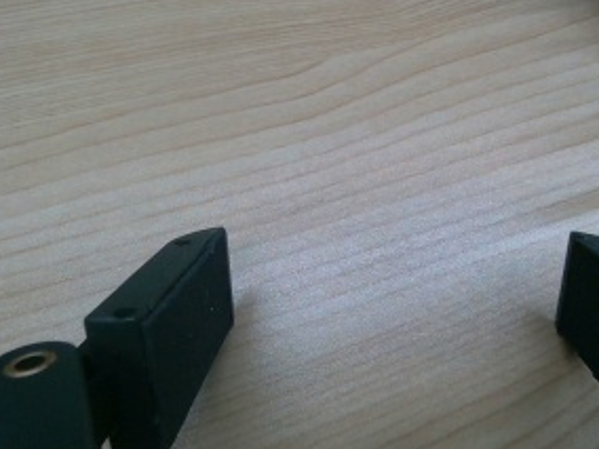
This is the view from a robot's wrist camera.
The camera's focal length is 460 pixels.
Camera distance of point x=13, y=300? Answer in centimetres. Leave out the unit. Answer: 12.2
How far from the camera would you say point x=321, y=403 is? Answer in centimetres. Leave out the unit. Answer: 10.2
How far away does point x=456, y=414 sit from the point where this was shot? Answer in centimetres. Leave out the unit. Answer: 9.8
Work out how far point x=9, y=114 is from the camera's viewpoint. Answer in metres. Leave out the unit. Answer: 0.153
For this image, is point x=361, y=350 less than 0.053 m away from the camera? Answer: No
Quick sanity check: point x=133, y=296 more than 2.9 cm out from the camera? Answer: Yes
